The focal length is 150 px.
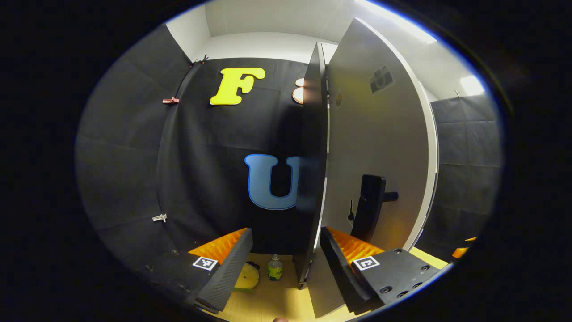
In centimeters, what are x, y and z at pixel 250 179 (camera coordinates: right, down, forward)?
(-16.3, 9.3, 65.2)

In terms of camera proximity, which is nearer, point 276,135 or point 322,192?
point 322,192

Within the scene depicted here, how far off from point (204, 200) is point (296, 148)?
0.556 metres

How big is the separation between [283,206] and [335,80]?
0.604 meters

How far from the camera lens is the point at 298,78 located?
2.460ft

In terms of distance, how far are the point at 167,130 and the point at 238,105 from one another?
42.3 centimetres

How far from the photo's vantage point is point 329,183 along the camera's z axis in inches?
12.84

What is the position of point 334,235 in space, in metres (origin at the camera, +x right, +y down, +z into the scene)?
(0.049, 0.083, 0.118)

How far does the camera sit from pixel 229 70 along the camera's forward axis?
26.15 inches

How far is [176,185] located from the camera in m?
0.574

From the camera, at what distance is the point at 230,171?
2.125ft

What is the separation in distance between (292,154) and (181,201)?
65.7 cm

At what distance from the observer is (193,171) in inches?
23.91

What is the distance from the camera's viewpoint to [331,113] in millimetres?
328

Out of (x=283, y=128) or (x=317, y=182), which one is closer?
(x=317, y=182)

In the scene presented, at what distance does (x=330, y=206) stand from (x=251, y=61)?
39.97 inches

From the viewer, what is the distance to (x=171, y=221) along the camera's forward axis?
0.528 meters

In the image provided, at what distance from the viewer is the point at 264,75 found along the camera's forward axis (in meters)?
0.708

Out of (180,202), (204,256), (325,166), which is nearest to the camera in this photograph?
(204,256)

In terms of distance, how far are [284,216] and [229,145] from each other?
19.15 inches

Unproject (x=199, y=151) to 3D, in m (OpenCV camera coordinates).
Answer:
(-0.429, -0.061, 0.618)

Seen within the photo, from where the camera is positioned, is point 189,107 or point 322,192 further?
point 189,107

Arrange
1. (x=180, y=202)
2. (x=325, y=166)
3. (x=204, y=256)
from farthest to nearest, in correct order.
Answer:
(x=180, y=202)
(x=325, y=166)
(x=204, y=256)
